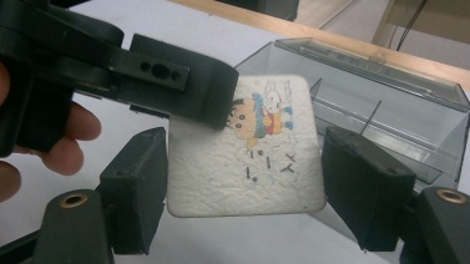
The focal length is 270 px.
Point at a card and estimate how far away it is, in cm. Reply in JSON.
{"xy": [244, 168], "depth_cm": 9.1}
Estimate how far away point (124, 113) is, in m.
0.262
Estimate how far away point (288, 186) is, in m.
0.090
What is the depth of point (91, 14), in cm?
42.1
